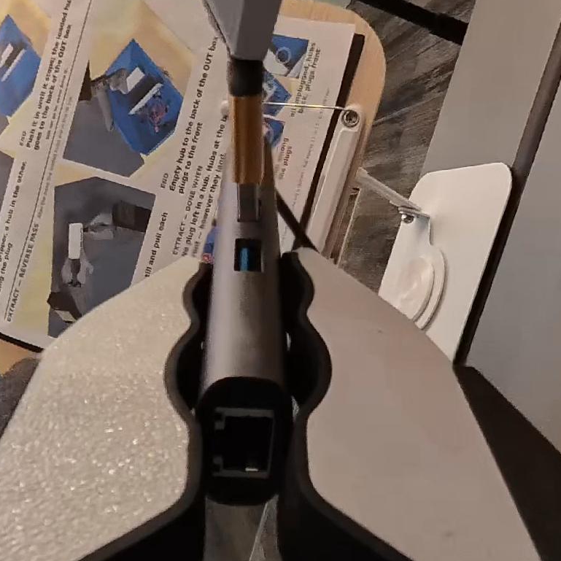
- From where this photo was taken, how far away is the spot at <419, 115>? Report lengths in centimetres.
- 249 centimeters.
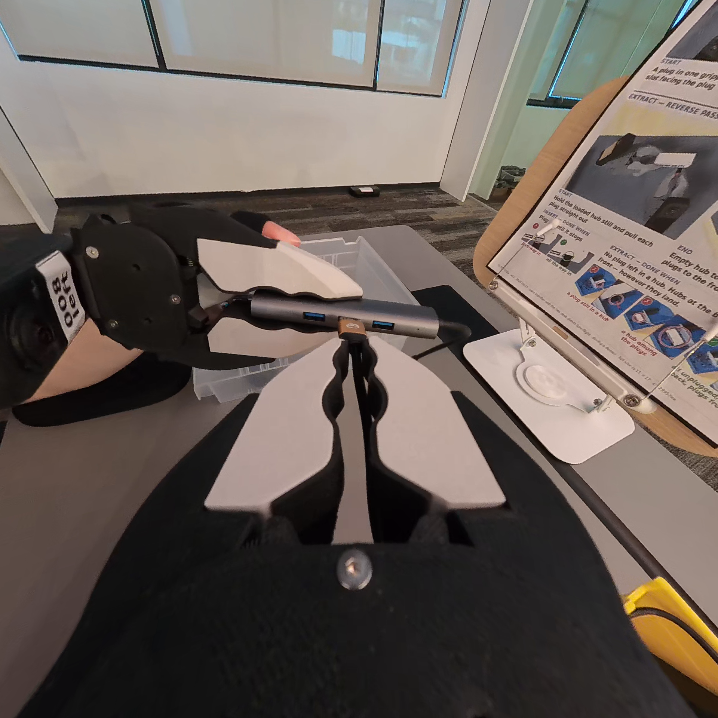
- From where this photo was taken, how far away is the spot at <603, 573>? Report lengths in centimetres.
- 5 centimeters.
